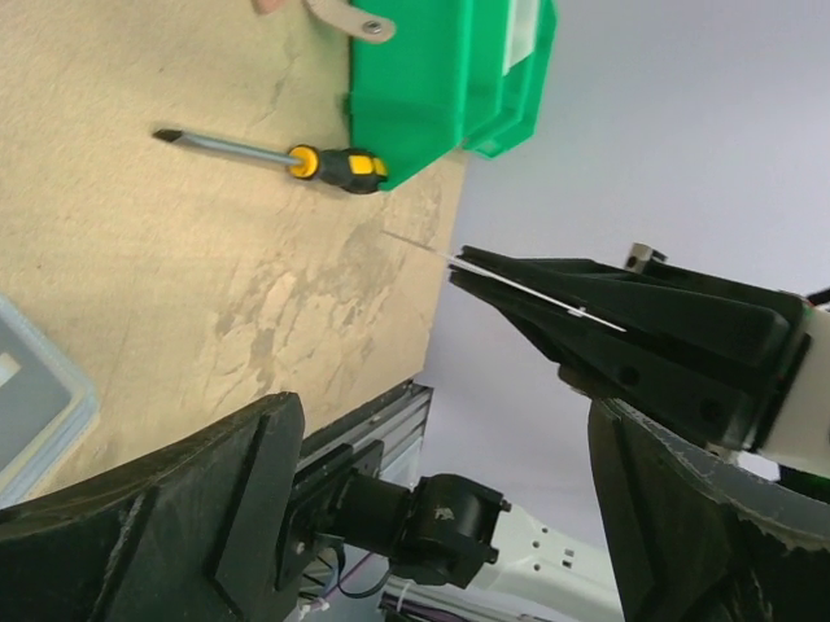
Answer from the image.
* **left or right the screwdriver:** left
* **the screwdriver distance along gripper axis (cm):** 22
